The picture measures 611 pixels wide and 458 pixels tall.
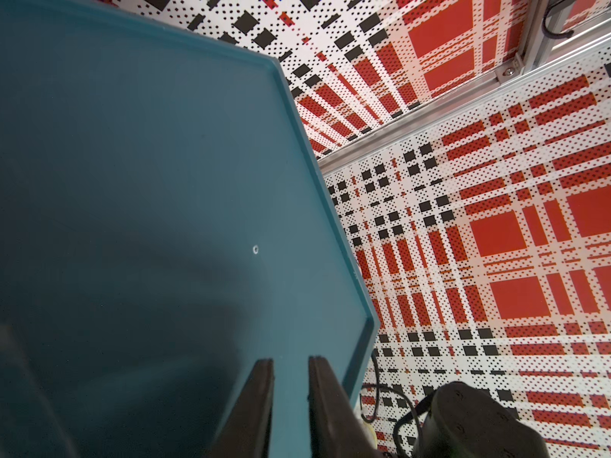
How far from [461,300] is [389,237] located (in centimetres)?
18.1

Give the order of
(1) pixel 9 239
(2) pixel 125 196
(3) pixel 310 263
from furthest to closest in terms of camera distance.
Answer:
(3) pixel 310 263 → (2) pixel 125 196 → (1) pixel 9 239

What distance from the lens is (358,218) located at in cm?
65.2

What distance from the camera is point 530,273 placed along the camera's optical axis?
0.492 meters

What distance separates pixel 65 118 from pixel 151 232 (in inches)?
1.63

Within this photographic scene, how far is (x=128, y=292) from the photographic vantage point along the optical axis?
78 millimetres

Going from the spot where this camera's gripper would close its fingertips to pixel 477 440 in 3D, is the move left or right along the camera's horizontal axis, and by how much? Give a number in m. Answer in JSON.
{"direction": "right", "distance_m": 0.116}

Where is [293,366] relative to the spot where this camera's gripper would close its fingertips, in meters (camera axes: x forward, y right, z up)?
(0.020, 0.001, -0.008)

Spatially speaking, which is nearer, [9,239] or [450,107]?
[9,239]

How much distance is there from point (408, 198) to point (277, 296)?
1.742 feet

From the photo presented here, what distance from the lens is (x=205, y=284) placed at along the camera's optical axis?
0.099m

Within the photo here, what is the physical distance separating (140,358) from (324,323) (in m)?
0.095

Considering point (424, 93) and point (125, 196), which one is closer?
point (125, 196)

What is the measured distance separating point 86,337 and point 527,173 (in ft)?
2.067

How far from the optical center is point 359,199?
2.124ft

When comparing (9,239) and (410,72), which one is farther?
(410,72)

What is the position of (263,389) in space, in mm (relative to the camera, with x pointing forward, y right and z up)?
(77, -13, -45)

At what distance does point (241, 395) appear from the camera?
72mm

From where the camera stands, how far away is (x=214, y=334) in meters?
0.094

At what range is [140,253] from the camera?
0.272ft

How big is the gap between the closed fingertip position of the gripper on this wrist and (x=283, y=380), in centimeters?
1.6

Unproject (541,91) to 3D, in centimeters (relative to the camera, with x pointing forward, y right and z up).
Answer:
(47.2, 40.5, 22.4)

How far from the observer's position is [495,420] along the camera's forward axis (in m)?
0.186

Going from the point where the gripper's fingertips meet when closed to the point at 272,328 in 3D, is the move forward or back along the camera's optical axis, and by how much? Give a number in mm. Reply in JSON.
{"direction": "forward", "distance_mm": 19}

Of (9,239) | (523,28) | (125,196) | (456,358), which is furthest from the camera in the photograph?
(456,358)

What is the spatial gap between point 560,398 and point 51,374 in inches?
27.33

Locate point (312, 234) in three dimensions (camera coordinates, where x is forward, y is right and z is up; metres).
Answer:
(0.164, 0.004, -0.003)
